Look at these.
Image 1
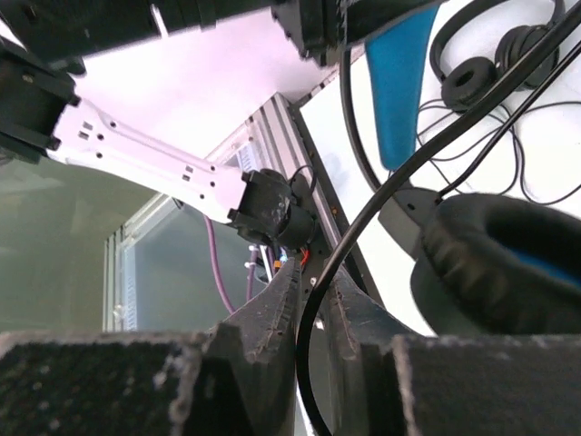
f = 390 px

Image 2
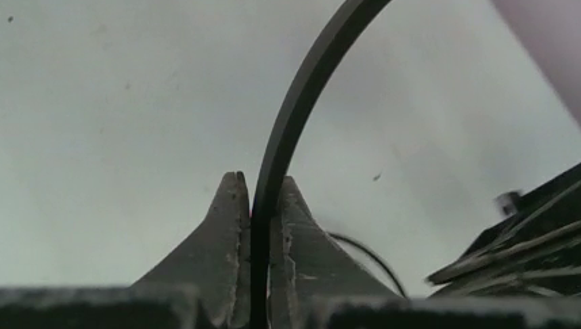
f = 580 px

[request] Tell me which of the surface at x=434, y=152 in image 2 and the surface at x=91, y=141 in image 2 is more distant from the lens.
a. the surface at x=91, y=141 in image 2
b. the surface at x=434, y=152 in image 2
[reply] b.
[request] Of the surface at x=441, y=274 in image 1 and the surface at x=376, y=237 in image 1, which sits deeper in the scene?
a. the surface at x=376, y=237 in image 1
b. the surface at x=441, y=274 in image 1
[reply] a.
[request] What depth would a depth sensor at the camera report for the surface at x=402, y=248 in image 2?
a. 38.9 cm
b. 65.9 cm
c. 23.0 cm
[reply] b.
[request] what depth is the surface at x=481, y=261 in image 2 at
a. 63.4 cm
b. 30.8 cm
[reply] b.
